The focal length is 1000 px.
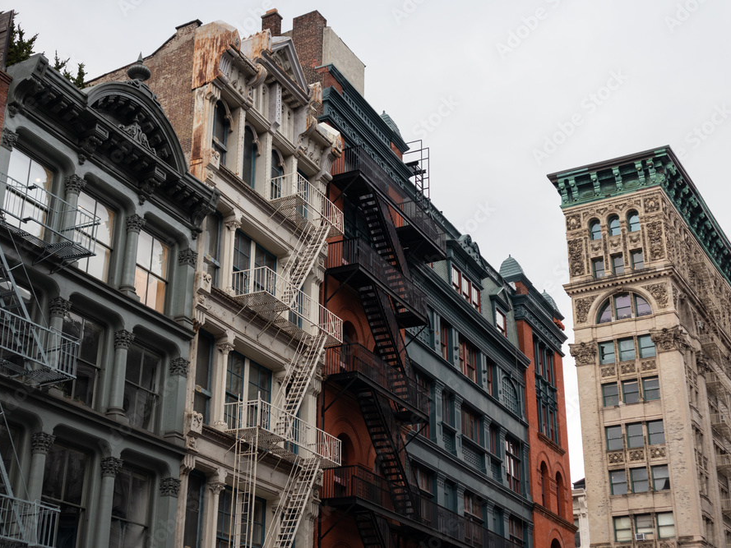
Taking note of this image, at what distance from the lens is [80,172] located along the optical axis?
24.0m

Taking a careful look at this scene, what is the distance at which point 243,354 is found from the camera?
2887 centimetres

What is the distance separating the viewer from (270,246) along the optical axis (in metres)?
31.4

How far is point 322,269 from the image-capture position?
1316 inches

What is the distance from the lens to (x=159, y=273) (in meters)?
26.5

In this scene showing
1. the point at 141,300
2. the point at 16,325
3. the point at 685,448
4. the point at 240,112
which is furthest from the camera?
the point at 685,448

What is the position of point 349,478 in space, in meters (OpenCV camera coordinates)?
(-0.53, 6.53, 31.81)

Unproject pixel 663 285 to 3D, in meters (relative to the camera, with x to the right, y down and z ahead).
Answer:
(21.85, 0.85, 73.44)

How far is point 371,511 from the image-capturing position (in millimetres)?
30754

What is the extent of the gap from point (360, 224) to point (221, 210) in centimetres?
936

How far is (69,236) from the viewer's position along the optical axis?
23081 mm

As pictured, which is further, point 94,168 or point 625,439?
point 625,439

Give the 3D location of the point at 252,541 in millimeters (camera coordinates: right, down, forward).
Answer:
(-3110, 7399, 27483)

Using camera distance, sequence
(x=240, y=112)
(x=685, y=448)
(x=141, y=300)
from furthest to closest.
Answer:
(x=685, y=448)
(x=240, y=112)
(x=141, y=300)

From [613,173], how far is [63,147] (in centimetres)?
5969

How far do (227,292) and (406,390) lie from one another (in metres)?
9.29

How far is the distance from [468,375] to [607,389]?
32.2 meters

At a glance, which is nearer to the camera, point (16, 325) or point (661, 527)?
point (16, 325)

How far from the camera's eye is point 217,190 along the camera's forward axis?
28096mm

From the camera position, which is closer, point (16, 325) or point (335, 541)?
point (16, 325)

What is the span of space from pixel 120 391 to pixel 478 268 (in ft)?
85.8

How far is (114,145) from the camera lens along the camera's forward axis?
81.8 feet

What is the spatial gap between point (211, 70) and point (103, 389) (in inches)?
432
